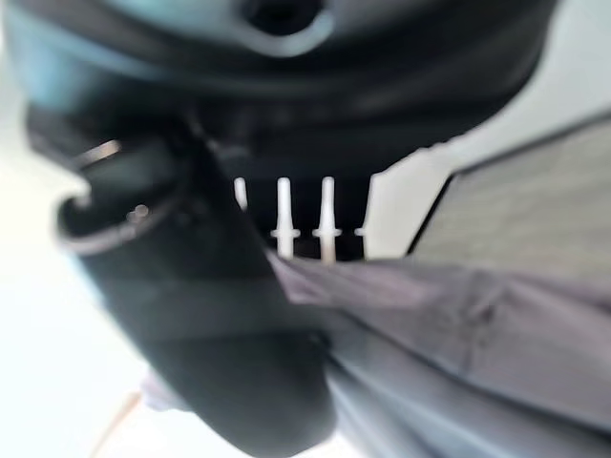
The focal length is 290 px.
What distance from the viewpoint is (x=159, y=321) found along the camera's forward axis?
2.62 inches

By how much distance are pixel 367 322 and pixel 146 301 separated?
0.057 meters

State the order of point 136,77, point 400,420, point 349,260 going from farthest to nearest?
point 349,260 > point 400,420 > point 136,77

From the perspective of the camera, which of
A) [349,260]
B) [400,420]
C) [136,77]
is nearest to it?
[136,77]

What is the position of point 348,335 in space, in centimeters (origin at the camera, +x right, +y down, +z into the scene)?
(1.2, 2.7, 8.1)

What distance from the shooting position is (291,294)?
9.3cm

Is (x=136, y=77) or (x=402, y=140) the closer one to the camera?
(x=136, y=77)

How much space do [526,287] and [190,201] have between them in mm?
93

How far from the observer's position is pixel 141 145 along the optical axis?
61 millimetres

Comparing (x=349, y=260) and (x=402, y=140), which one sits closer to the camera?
(x=402, y=140)

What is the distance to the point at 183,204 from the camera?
6.3 cm

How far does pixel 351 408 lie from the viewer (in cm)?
8.0

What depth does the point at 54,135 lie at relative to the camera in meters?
0.062

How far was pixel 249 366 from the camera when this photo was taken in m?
0.071

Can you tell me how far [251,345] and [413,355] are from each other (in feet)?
0.138

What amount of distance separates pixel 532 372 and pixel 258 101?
8.7 cm

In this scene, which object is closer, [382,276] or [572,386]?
[572,386]

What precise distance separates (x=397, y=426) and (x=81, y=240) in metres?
0.088

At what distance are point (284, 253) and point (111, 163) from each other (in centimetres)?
7.8

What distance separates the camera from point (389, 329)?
3.14 inches

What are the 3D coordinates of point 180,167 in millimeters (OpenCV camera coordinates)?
(-27, -16, 63)

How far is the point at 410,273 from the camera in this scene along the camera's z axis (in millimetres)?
95

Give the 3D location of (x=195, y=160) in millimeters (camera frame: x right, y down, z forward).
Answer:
(-24, -17, 64)
